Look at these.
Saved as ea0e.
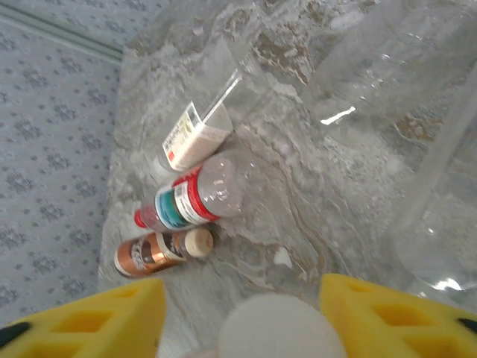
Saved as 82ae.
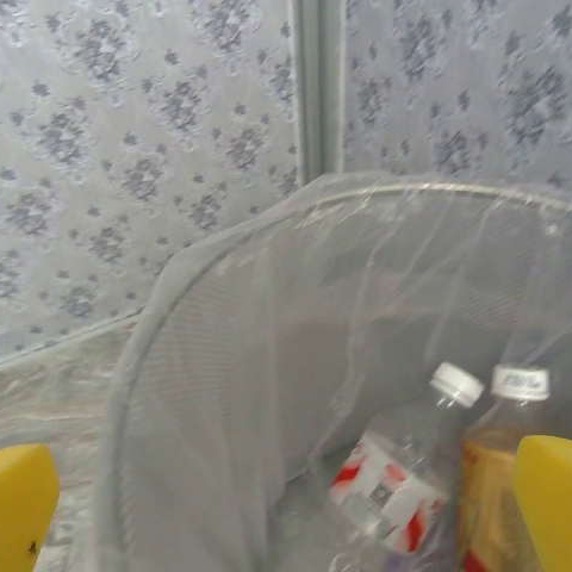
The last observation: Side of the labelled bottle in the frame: right.
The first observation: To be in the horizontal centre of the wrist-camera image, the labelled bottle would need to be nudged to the right.
